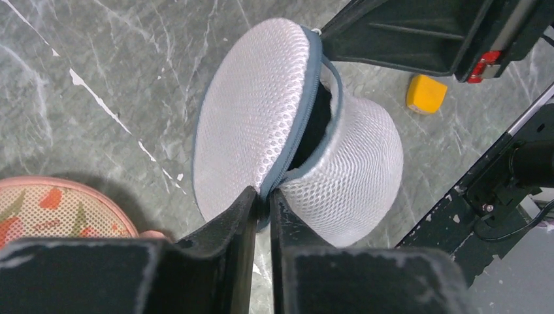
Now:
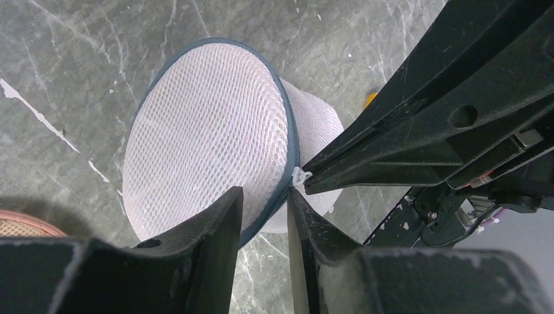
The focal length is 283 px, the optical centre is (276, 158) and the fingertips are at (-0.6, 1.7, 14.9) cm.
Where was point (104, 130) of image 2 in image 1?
[152, 113]
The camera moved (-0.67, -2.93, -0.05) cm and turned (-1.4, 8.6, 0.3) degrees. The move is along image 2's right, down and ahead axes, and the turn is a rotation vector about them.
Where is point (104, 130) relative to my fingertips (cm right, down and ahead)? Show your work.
Same point in image 1: (152, 113)
Lens distortion: small
With the camera's turn undone = (152, 113) rotated by (1.4, -8.6, -0.3) degrees = (96, 103)
Shift in y = 103 - 130 = -27 px
Pixels from centre = 103 - 158 = -55 px
Depth = (focal length · move down - pixels from centre · move ahead) / shift = (283 · (-2.93) - (-55) · (-0.05)) / (-27) = (-829.19 - 2.75) / (-27) = -831.94 / (-27) = 30.8 cm
Right of the camera ≈ -18.9 cm
Down from the camera ≈ -3.1 cm
Offset = (right, down, depth) - fingertips = (-18.9, -3.1, 30.8) - (-0.6, 1.7, 14.9) = (-18.3, -4.8, 15.9) cm
Would the fingertips close on that exact spot? no
